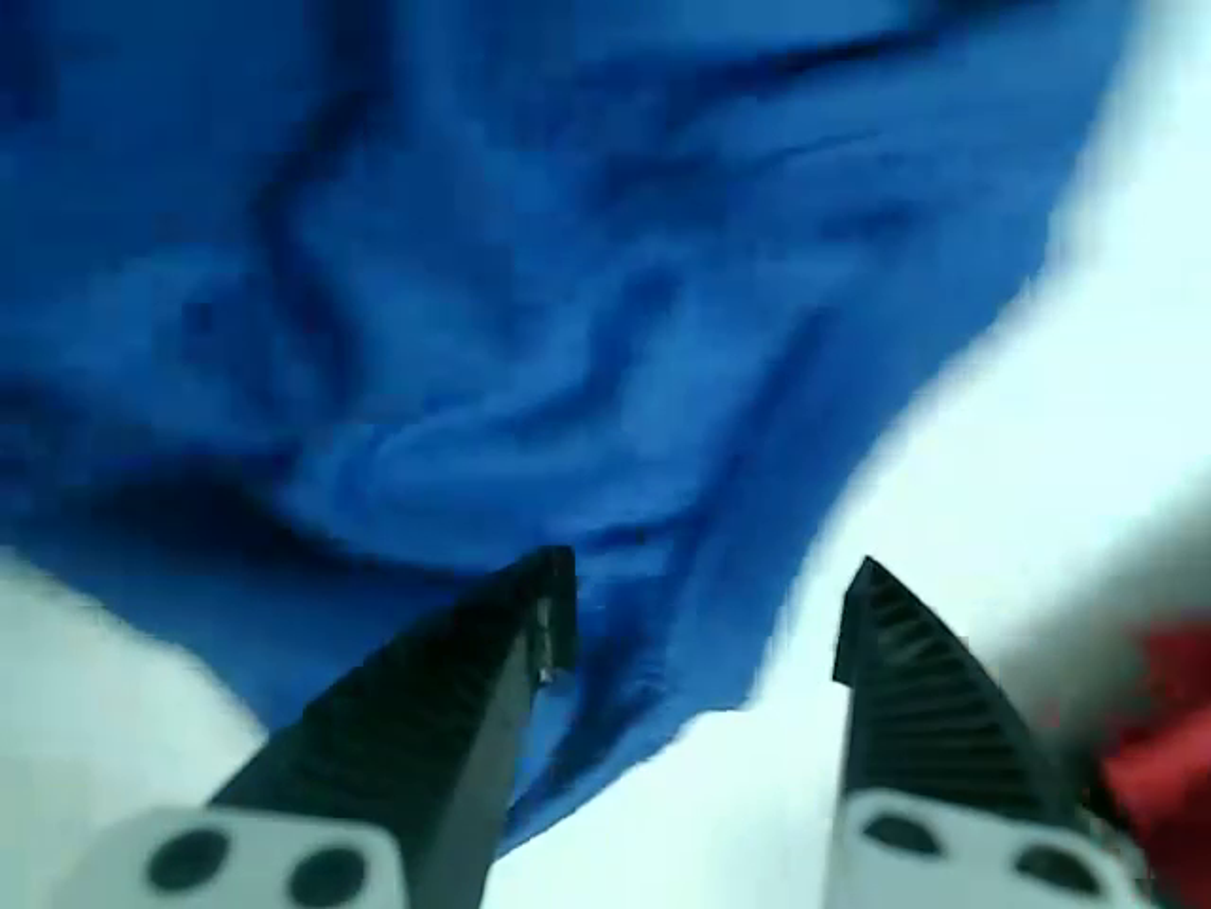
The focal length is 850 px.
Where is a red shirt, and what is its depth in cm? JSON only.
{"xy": [1155, 760], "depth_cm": 17.0}
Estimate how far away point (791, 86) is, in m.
0.152
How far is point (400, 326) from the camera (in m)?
0.159
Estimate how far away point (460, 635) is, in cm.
11.2
